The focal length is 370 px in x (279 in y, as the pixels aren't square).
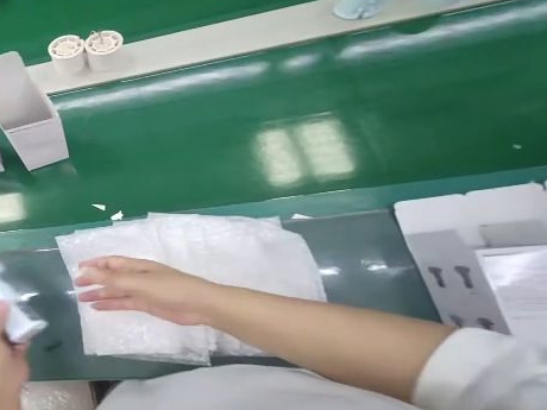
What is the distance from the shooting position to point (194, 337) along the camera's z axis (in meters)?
0.493

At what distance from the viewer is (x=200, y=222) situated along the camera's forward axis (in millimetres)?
528

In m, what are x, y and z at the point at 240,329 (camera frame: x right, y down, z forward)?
(-0.017, 0.139, 0.365)

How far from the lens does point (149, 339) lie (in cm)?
46.9

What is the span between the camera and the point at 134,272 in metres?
0.368

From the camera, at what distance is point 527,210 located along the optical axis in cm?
72.1

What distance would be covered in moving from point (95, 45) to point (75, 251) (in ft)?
1.378

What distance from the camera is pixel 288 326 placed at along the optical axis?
355 mm

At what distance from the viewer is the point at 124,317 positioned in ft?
1.568

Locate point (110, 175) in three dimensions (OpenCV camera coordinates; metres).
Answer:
(-0.201, -0.065, 0.565)

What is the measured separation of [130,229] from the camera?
19.77 inches

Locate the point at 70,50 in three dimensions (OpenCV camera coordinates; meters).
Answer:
(-0.262, -0.326, 0.556)

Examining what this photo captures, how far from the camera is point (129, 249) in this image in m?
0.487
